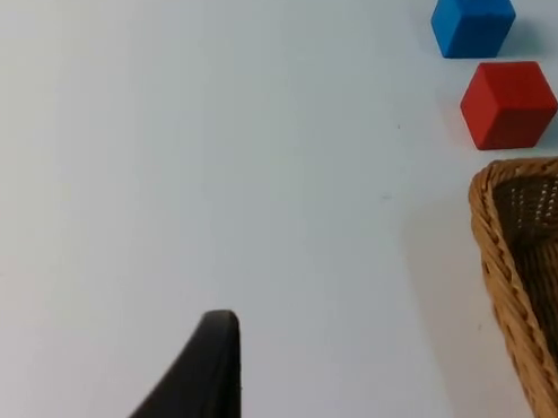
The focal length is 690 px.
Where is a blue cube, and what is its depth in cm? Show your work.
Position in the image: (472, 15)
Edges: (432, 17), (514, 17)
Apparent span = 514 - 432 = 82 px
Actual span: about 7.3 cm
Distance from the camera = focal length * actual span / apparent span = 690 * 7.3 / 82 = 61.4 cm
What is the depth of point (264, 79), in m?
0.586
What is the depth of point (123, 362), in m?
0.429
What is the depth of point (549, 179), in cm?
46.7
